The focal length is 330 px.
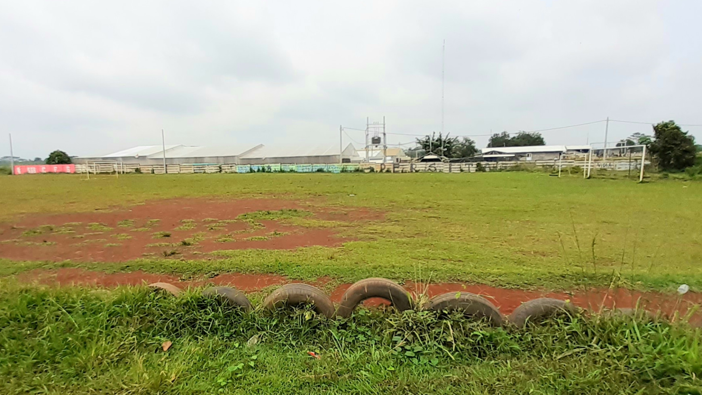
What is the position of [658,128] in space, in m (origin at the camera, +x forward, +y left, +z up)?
(17.95, -16.94, 3.78)

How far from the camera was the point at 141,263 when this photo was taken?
415 cm

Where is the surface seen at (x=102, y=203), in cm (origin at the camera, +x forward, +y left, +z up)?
(977, 745, -19)

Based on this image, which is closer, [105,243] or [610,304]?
[610,304]

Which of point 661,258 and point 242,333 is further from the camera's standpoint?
point 661,258

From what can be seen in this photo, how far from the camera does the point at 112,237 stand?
5.68 metres

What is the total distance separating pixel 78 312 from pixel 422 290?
2.74 m

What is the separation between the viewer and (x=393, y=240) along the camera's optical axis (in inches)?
208

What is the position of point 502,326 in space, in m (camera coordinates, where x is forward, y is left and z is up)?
(2.24, -1.05, -0.89)

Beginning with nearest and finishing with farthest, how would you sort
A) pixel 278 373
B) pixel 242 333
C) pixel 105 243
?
pixel 278 373
pixel 242 333
pixel 105 243

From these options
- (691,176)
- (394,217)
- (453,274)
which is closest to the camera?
(453,274)

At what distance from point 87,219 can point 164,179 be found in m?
16.3

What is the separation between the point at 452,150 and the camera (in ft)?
164

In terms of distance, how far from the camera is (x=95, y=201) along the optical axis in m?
10.4

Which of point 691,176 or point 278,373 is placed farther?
point 691,176

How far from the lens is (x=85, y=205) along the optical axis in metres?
9.35

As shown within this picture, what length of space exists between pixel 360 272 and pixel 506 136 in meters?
73.5

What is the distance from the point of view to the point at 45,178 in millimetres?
23422

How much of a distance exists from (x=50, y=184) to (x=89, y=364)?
2105 cm

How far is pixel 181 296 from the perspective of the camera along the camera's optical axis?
2504 millimetres

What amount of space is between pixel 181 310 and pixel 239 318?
1.41 feet

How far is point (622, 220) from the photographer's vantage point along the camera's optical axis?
6562 millimetres

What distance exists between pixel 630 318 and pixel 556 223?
488cm
